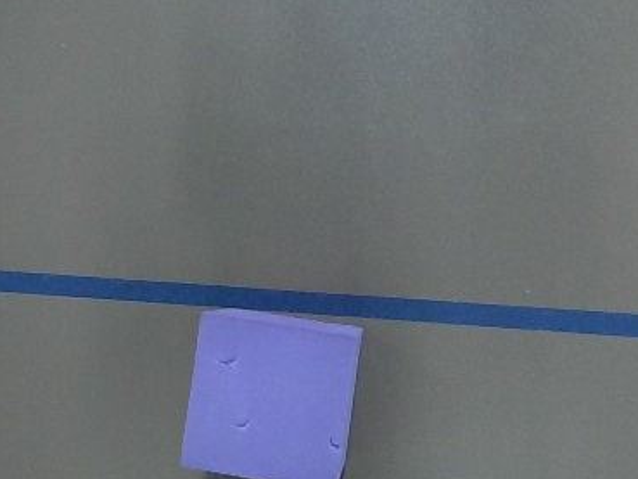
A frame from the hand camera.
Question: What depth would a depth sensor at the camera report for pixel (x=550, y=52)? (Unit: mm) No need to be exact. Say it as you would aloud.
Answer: Three hundred sixty-two millimetres.

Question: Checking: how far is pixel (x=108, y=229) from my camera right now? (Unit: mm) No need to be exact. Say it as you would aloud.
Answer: Three hundred seventy-two millimetres.

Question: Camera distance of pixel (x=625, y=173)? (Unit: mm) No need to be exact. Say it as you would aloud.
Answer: Three hundred fifty-five millimetres.

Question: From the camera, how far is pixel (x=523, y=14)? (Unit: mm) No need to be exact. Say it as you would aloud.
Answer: Three hundred sixty-four millimetres.

